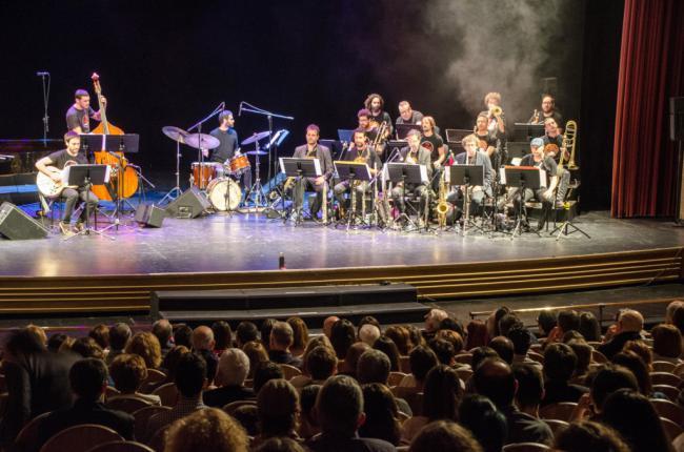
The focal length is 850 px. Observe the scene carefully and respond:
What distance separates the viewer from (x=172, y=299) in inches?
337

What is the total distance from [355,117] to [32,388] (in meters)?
13.4

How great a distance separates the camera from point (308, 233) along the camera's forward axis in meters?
12.1

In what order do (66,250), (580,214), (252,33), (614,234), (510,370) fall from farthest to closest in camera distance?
1. (252,33)
2. (580,214)
3. (614,234)
4. (66,250)
5. (510,370)

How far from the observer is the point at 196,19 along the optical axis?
17453 mm

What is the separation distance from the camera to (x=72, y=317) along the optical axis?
345 inches

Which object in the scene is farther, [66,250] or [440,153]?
[440,153]

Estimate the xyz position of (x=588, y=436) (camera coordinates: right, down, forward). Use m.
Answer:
(0.69, 0.59, 2.39)

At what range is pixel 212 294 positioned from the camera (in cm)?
869

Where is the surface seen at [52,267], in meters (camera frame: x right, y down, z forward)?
(-3.09, 0.44, 9.09)

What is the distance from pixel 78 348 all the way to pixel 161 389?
2.09 feet

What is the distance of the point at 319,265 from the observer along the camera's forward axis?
9.61 metres

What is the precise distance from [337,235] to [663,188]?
6.26 metres

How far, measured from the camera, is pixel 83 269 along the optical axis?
29.7ft

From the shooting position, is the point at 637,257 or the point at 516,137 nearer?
the point at 637,257

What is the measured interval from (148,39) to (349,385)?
612 inches

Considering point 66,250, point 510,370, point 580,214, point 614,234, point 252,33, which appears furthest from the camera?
point 252,33

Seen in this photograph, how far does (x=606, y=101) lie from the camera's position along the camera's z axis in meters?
14.7

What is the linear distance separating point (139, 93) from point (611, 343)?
45.0 feet

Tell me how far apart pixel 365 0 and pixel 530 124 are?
200 inches

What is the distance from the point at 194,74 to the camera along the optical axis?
1769 centimetres

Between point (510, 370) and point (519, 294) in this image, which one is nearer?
point (510, 370)

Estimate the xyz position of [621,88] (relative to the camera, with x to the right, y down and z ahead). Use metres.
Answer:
(4.62, -2.27, 14.12)
